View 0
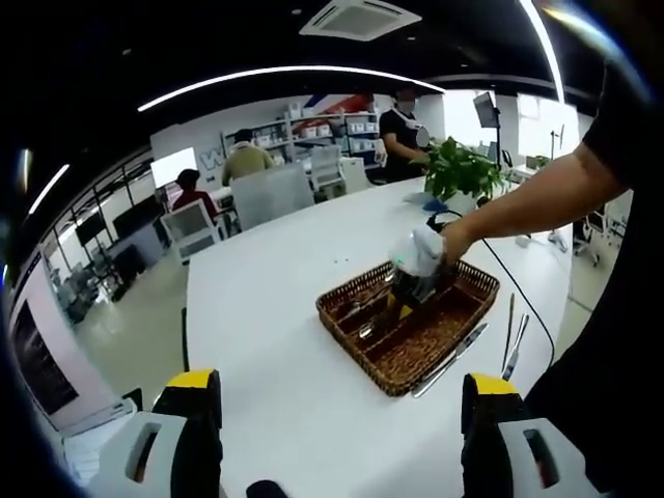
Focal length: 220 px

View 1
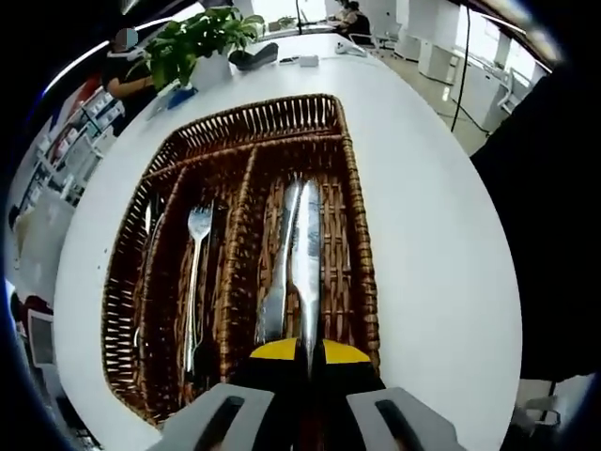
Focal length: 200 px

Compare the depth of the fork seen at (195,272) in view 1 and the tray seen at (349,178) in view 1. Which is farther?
the fork

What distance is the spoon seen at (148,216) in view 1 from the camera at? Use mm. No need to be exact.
about 179 mm

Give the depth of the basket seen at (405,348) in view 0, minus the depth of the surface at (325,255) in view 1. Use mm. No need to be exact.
218 mm

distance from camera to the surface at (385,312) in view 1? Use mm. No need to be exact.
about 141 mm

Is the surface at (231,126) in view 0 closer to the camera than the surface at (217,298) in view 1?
no

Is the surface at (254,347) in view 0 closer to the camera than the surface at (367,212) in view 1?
no

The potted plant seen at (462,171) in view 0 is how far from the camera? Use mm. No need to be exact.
about 667 mm

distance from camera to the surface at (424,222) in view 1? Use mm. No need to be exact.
about 169 mm

